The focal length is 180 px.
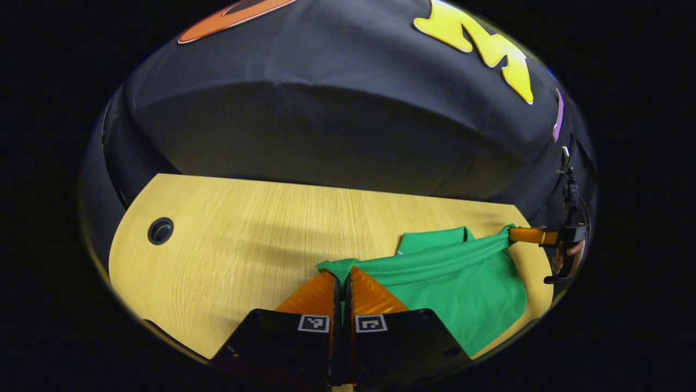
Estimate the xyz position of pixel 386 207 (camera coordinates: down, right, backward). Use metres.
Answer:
(0.014, 0.064, -0.274)

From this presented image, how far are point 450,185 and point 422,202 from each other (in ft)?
0.26

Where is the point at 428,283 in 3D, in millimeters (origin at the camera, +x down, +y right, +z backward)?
(116, 99, -172)

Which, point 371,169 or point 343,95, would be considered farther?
point 371,169

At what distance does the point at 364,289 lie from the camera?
0.10m

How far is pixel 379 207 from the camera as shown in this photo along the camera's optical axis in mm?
270

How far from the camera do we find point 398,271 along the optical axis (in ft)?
0.57

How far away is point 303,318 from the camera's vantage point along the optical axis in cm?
6.3

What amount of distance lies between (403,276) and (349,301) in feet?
0.35

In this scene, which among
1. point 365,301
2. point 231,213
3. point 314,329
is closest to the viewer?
point 314,329

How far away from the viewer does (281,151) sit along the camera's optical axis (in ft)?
0.75

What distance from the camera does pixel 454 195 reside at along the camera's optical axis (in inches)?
13.39

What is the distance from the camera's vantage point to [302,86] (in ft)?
0.53

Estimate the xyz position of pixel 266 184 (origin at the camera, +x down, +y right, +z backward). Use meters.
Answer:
(-0.028, -0.130, -0.259)

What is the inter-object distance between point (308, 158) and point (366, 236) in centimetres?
14.8

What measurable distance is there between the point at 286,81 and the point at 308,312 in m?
0.25

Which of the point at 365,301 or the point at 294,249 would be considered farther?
the point at 294,249

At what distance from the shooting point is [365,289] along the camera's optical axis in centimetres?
10.5

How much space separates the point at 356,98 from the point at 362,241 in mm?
201

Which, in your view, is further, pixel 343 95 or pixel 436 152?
pixel 436 152

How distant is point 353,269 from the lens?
141mm

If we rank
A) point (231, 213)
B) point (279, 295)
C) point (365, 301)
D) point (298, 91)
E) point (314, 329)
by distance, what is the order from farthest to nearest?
1. point (231, 213)
2. point (298, 91)
3. point (279, 295)
4. point (365, 301)
5. point (314, 329)
